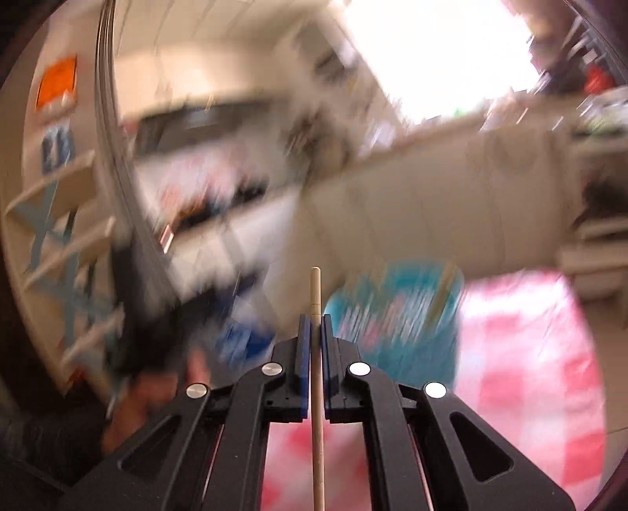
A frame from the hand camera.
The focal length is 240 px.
Q1. For this image, determine the depth of the surface at (276, 222).
1. 8.6 inches 2. 57.9 inches 3. 30.7 inches 4. 16.3 inches
A1. 2

Q2. Which is more close to camera, the surface at (204, 71) or the surface at (380, 389)?
1. the surface at (380, 389) 2. the surface at (204, 71)
A2. 1

Q3. Need the camera-distance difference: the surface at (333, 134) minus the surface at (274, 408).
1. 131.8 inches 2. 34.0 inches 3. 66.9 inches
A3. 3

Q4. Estimate the distance from the camera to the surface at (334, 394).
1. 2.8 inches 2. 6.2 inches 3. 13.6 inches 4. 1.3 inches
A4. 1

Q5. Report the depth value at the surface at (280, 398).
1. 2.8 inches 2. 12.9 inches 3. 6.0 inches
A5. 1

